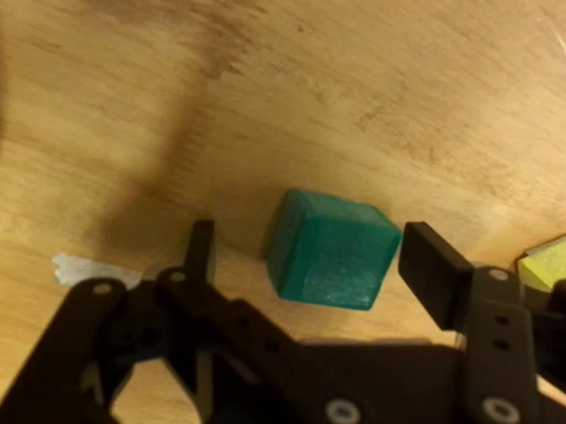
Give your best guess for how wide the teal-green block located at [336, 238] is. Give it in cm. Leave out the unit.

4.1

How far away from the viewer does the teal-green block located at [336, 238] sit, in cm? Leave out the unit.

14.5

